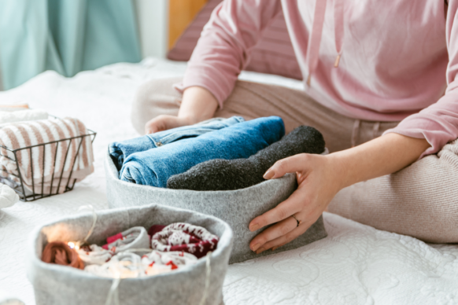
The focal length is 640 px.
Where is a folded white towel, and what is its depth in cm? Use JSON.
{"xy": [7, 118], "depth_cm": 115.4}
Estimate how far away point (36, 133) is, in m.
1.10
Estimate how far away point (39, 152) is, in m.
1.10
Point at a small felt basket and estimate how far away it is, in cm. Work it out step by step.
Pixel: (215, 206)
Edge pixels: (106, 185), (322, 225)
Size in pixels = √((322 − 106)² + (225 − 185)²) = 220 px
Physical size ≈ 31.0 cm
Depth = focal length × physical size ÷ size in pixels = 640 × 31.0 ÷ 220 = 90.2 cm
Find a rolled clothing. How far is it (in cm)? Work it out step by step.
Pixel: (201, 151)
Edge pixels: (120, 176), (283, 126)
Size in pixels = √((283 − 120)² + (176 − 126)²) = 170 px
Physical size ≈ 26.4 cm
Depth = focal length × physical size ÷ size in pixels = 640 × 26.4 ÷ 170 = 99.4 cm
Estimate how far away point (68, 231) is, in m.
0.73
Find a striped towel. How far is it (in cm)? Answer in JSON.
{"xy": [45, 155], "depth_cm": 110.5}
